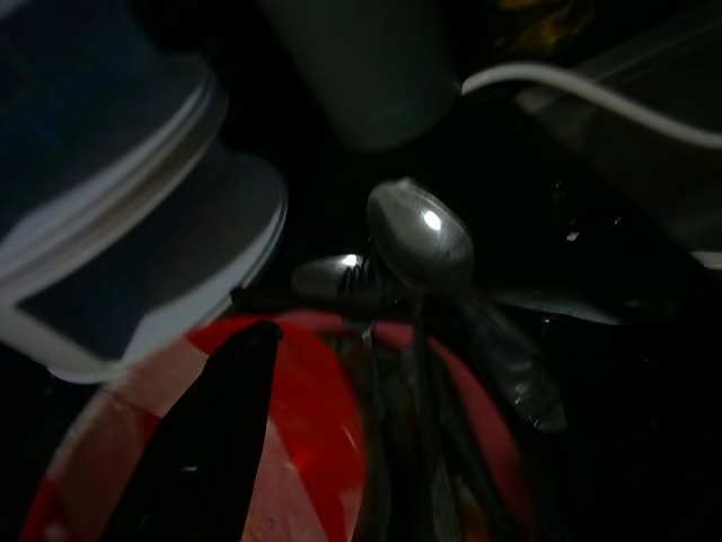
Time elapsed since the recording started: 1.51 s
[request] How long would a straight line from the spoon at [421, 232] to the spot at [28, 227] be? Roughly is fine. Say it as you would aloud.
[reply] one hundred ninety-six millimetres
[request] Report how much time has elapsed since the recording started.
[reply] 1.51 s
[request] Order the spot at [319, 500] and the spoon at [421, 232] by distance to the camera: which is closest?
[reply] the spot at [319, 500]
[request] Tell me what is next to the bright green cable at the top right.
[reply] The cable at the top right is white, not green, and it lies beside a dull grey-green object.
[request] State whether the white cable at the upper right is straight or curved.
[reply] The white cable is curved.
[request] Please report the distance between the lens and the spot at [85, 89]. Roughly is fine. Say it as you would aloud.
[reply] three hundred five millimetres
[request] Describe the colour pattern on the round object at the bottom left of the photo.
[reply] red and pale patches
